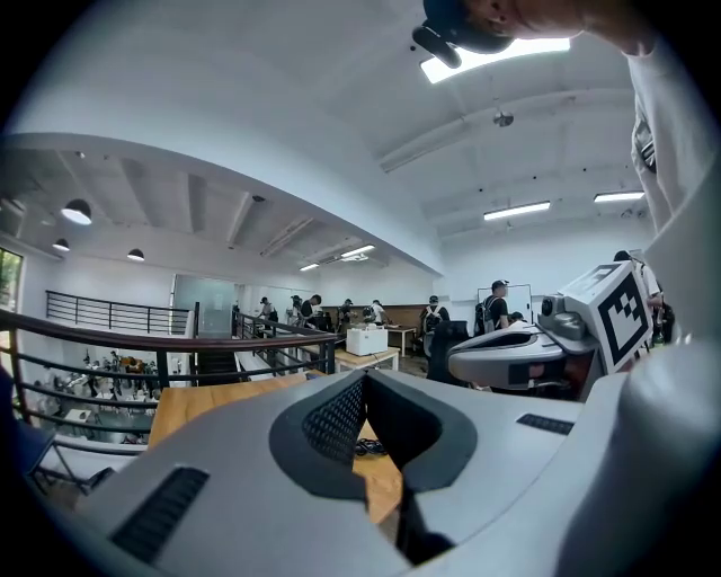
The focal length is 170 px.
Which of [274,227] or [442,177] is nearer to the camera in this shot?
[442,177]

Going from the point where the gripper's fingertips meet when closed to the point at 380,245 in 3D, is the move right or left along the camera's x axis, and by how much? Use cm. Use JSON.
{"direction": "right", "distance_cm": 25.8}

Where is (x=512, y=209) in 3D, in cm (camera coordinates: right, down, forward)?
(251.4, -128.3, 214.5)

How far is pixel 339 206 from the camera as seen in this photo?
1.641 metres

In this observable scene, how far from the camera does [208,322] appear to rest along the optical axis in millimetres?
4351

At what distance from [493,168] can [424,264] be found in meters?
2.118

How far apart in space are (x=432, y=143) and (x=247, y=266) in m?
6.119

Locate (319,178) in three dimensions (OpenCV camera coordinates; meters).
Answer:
(-0.403, -1.048, 1.480)

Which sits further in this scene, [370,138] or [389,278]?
[389,278]

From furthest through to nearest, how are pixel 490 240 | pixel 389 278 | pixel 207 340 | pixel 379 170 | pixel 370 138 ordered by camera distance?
pixel 389 278 > pixel 490 240 > pixel 379 170 > pixel 370 138 > pixel 207 340

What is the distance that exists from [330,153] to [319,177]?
0.456 m

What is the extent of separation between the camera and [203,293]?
4304 millimetres

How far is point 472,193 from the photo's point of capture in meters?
2.732

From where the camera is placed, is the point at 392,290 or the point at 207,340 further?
the point at 392,290

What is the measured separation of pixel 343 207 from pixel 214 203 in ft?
12.053

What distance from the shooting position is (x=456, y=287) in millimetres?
3918

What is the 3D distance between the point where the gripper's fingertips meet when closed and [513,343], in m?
0.149

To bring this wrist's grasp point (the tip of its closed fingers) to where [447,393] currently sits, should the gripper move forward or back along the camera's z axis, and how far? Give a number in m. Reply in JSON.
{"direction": "back", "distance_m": 0.044}

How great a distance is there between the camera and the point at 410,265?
487.5 cm

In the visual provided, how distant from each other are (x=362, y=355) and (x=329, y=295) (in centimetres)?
429.4

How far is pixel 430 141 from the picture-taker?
5.999ft

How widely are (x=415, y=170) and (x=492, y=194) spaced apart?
170.2cm

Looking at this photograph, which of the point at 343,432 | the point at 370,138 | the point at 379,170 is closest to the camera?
the point at 343,432

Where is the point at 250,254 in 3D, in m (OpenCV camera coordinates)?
(-3.884, -1.126, 5.370)

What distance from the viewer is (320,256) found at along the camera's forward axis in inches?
223.31

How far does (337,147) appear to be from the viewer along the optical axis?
1714mm

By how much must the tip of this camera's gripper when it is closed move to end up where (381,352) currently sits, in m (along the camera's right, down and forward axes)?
(0.224, 0.697, 1.739)
